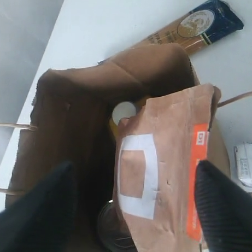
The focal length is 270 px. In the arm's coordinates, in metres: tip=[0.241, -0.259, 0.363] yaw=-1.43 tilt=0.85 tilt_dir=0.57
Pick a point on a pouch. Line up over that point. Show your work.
Pouch: pixel (168, 192)
Spot straight below the gripper: (182, 195)
Error right in the picture ≈ -0.015 m
Error up in the picture ≈ 0.003 m
Picture right, in the arm's axes = (cos(yaw), sin(yaw)) = (cos(-1.43), sin(-1.43)) = (0.140, -0.990)
Picture up, in the arm's axes = (-sin(yaw), cos(yaw)) = (0.990, 0.140)
Move = error right * picture right + error up * picture up = -0.015 * (0.140, -0.990) + 0.003 * (0.990, 0.140) = (0.001, 0.015) m
Goal = tip + move = (0.241, -0.259) + (0.001, 0.015) = (0.242, -0.244) m
Distance to move = sqrt(0.001^2 + 0.015^2) = 0.015 m
Lined up to begin with (within 0.02 m)? 0.015 < 0.02, so yes
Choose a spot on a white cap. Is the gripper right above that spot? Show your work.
White cap: pixel (122, 111)
Spot straight below the gripper: (182, 195)
Error right in the picture ≈ -0.104 m
Error up in the picture ≈ 0.120 m
Picture right, in the arm's axes = (cos(yaw), sin(yaw)) = (cos(-1.43), sin(-1.43)) = (0.140, -0.990)
Picture up, in the arm's axes = (-sin(yaw), cos(yaw)) = (0.990, 0.140)
Move = error right * picture right + error up * picture up = -0.104 * (0.140, -0.990) + 0.120 * (0.990, 0.140) = (0.104, 0.120) m
Goal = tip + move = (0.241, -0.259) + (0.104, 0.120) = (0.345, -0.139) m
Distance to move = sqrt(0.104^2 + 0.120^2) = 0.159 m
Lined up (within 0.02 m)? 0.159 >= 0.02, so no
